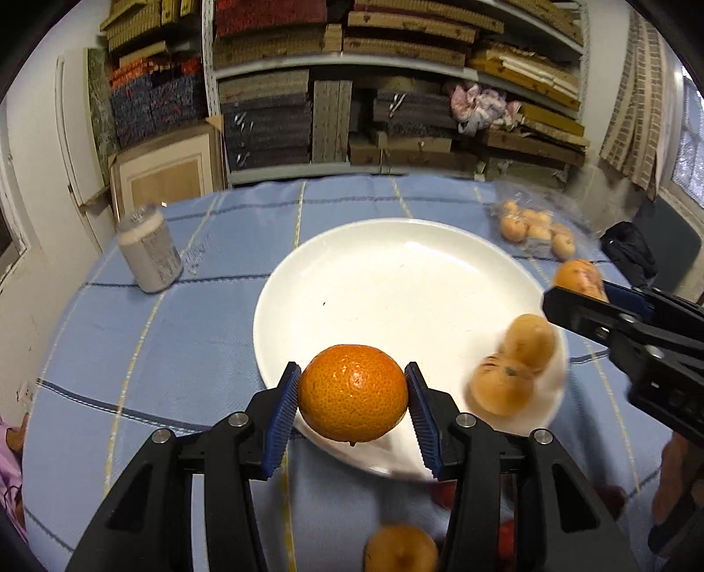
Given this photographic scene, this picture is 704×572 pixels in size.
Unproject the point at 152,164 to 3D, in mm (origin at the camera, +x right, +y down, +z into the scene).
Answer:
(-903, -606, 847)

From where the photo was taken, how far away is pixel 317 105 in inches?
36.97

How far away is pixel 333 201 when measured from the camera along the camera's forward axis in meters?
0.396

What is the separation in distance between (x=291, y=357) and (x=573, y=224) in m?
0.420

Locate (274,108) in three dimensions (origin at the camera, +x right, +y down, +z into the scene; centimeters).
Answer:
(-33.6, -81.3, 91.0)

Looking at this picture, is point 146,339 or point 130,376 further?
point 146,339

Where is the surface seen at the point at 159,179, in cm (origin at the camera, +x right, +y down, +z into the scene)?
(-87.2, -53.8, 89.1)

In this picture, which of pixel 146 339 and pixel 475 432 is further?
pixel 146 339

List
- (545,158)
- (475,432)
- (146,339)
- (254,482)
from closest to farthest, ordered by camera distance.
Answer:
1. (475,432)
2. (254,482)
3. (146,339)
4. (545,158)

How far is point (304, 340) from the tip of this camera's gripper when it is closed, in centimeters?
8.8

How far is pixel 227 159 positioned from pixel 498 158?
1.275 meters

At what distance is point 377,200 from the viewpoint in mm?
408

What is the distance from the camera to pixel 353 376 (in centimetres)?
9.7

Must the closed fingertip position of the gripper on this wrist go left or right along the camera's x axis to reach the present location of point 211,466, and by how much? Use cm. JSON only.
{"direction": "left", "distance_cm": 3.7}

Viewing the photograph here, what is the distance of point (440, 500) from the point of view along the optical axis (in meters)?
0.122

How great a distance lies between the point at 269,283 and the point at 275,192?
0.887 feet

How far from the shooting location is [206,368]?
7.76 inches

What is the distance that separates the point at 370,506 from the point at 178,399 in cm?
16.4

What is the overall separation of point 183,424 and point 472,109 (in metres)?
1.343

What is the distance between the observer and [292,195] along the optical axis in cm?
41.2

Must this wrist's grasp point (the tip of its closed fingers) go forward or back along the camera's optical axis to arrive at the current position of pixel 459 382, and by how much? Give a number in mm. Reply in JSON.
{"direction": "forward", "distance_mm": 57}

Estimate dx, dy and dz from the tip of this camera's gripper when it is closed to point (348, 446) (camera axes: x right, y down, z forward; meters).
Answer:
(-0.002, 0.047, 0.004)

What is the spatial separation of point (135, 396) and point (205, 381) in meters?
0.077

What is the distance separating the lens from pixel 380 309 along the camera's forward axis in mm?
242

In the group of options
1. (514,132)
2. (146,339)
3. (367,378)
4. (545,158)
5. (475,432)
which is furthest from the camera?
(545,158)

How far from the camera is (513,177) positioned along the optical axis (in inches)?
42.71
